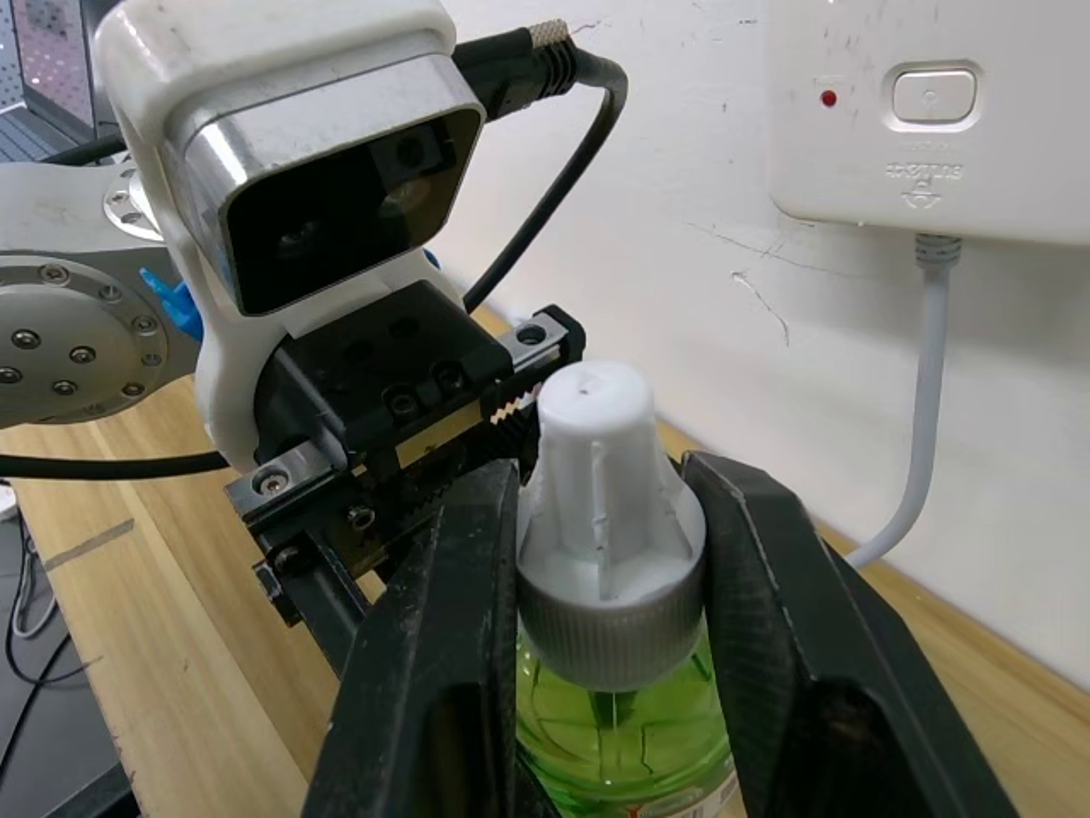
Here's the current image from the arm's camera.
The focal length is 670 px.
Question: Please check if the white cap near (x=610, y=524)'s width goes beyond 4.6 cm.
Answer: No.

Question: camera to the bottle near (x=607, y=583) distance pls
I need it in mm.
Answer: 81 mm.

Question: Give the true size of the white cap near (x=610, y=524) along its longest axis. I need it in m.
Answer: 0.043 m.

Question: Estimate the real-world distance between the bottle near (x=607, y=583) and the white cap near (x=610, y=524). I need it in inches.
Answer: 0.3 in.

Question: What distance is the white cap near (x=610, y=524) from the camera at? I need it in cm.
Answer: 8.0 cm.

